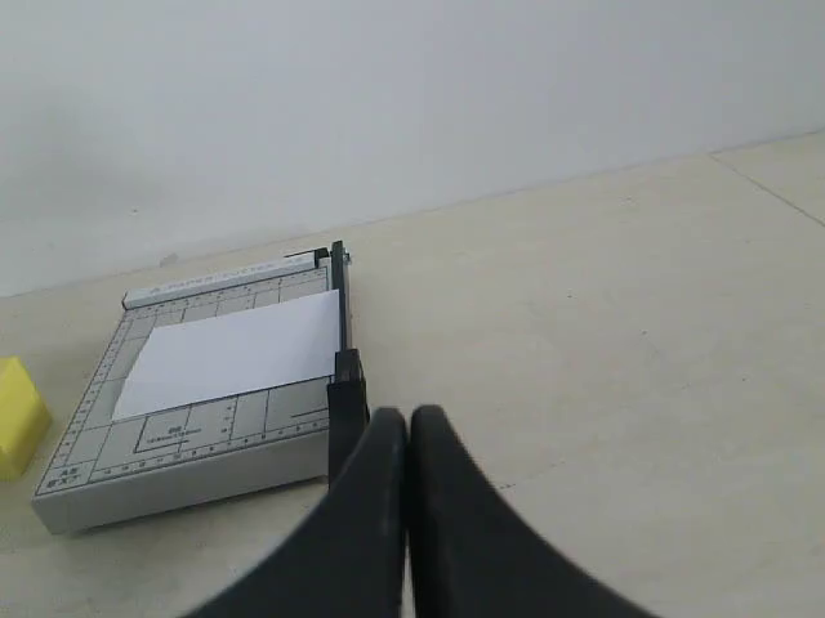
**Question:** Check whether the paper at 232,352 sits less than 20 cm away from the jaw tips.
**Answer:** Nope

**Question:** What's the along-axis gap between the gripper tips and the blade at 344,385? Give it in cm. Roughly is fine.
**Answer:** 20 cm

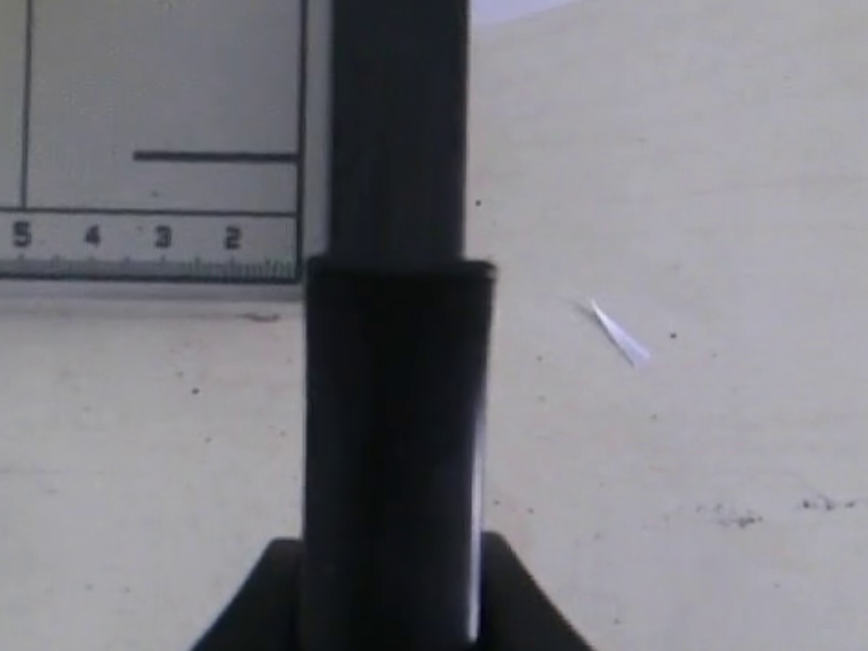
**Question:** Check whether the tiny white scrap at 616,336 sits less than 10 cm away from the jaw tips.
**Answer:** Yep

